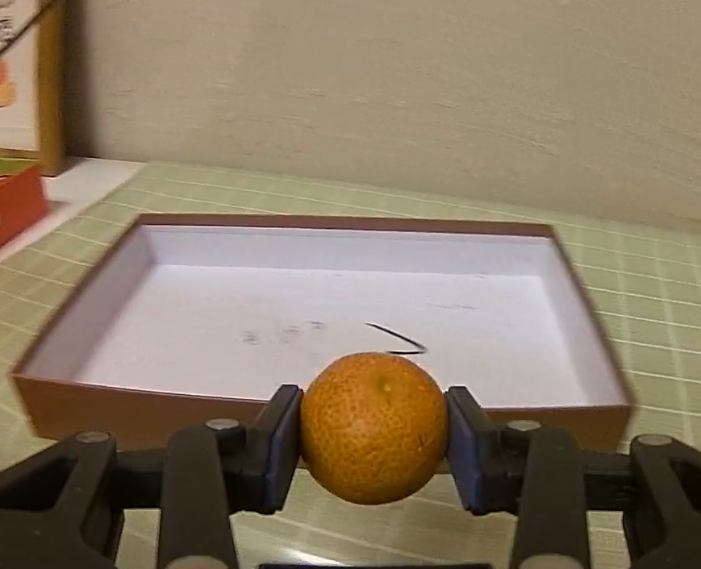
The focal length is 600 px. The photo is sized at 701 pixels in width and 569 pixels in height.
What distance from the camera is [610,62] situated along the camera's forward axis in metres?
0.50

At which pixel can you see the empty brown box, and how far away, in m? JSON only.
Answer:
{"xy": [585, 312], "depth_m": 0.350}

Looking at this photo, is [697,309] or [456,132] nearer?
[697,309]

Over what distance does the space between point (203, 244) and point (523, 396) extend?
270mm

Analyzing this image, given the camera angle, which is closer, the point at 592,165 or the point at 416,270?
the point at 416,270

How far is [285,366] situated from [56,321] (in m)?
0.15

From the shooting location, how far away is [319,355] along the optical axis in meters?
0.38

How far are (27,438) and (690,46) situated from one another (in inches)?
24.25

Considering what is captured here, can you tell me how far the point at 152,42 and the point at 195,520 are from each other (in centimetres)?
69.0

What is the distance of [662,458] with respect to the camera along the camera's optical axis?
8.6 centimetres

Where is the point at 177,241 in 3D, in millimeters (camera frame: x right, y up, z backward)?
(-138, 34, -467)

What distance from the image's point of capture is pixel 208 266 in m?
0.47

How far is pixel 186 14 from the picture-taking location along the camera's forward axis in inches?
24.27

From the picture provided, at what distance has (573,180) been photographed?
22.47 inches

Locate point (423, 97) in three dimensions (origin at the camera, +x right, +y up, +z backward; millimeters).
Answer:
(72, 189, -582)

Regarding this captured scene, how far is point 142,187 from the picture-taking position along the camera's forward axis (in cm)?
61.3

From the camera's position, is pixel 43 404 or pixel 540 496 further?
pixel 43 404

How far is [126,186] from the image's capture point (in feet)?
2.04

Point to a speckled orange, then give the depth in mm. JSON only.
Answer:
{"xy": [373, 426], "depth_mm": 128}
